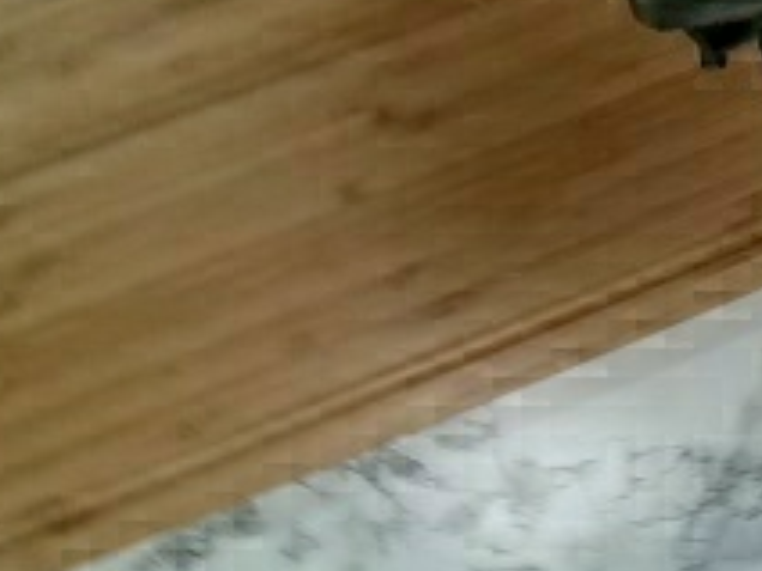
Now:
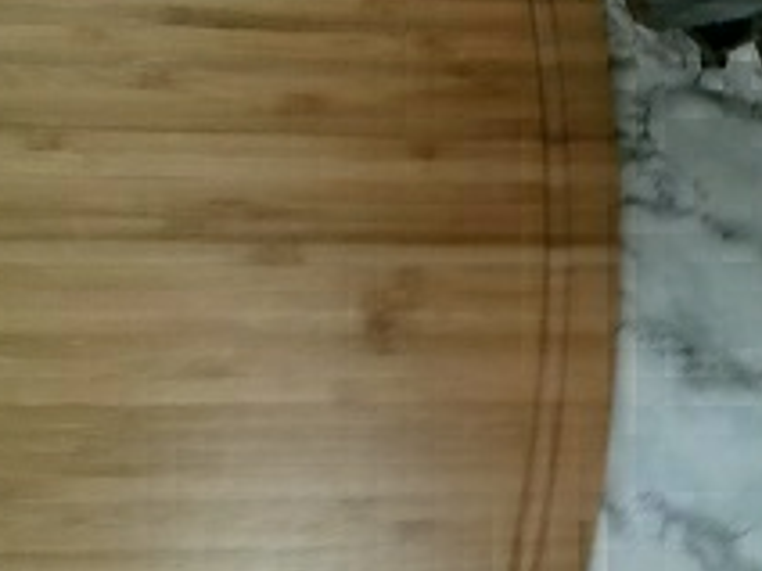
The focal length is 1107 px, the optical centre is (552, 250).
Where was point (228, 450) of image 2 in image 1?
[667, 120]
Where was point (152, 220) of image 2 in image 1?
out of view
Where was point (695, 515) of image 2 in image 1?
out of view
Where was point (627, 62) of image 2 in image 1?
out of view
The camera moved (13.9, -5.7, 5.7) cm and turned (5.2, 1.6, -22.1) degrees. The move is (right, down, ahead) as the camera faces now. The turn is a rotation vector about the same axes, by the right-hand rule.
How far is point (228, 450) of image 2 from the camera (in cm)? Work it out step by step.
Same point in image 1: (667, 120)
Lens distortion: small
With the camera's turn undone = (667, 120) rotated by (-5.2, -1.6, 22.1) degrees = (657, 265)
Parallax in x = 657 - 228 = 429 px
Pixels from centre = 657 - 552 = 105 px
Depth = (focal length * move right - pixels from centre * move ahead) / parallax = (1107 * 13.9 - 105 * 5.7) / 429 = (15387.3 - 598.5) / 429 = 14788.8 / 429 = 34.5 cm
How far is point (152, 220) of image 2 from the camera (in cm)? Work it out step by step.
Same point in image 1: out of view, so can't triangulate
Depth ~ 35.7 cm
